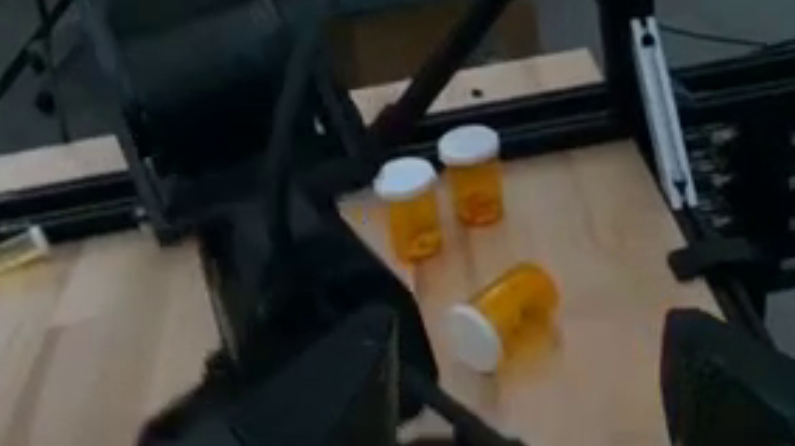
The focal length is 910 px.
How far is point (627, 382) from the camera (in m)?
0.553
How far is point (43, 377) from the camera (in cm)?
64.0
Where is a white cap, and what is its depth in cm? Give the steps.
Position in the image: (473, 340)
Opposite edges: (458, 307), (489, 370)
Size in pixels = √((489 − 458)² + (370 − 307)²) = 70 px
Actual size ≈ 4.4 cm
Distance from the camera = focal length × actual size ÷ size in pixels = 910 × 4.4 ÷ 70 = 57.2 cm
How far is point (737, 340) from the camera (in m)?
0.095
